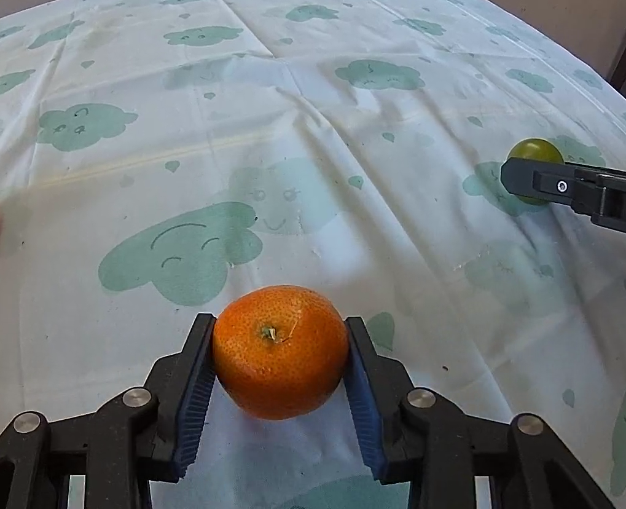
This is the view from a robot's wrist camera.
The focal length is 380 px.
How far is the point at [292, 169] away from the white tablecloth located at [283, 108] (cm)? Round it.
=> I'd say 5 cm.
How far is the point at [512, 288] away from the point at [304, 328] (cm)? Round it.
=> I'd say 11 cm.
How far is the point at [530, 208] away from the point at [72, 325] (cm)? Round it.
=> I'd say 23 cm.
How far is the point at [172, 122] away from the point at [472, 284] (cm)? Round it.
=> I'd say 18 cm.
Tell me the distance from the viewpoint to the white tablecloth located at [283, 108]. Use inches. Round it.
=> It's 8 in away.
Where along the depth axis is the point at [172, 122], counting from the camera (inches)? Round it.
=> About 8 in.
